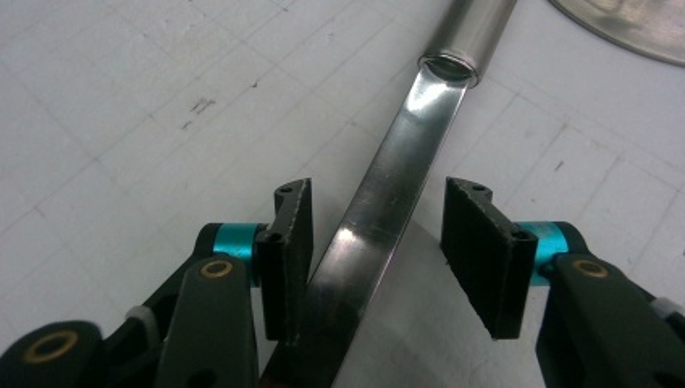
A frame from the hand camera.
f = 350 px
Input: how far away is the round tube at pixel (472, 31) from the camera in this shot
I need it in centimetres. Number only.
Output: 11.6
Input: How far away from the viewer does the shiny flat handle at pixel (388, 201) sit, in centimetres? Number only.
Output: 9.2
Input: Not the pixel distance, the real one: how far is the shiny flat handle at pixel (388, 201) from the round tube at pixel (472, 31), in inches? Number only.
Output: 2.7
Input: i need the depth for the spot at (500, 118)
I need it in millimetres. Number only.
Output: 123
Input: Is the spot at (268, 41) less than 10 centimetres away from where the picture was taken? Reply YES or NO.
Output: NO
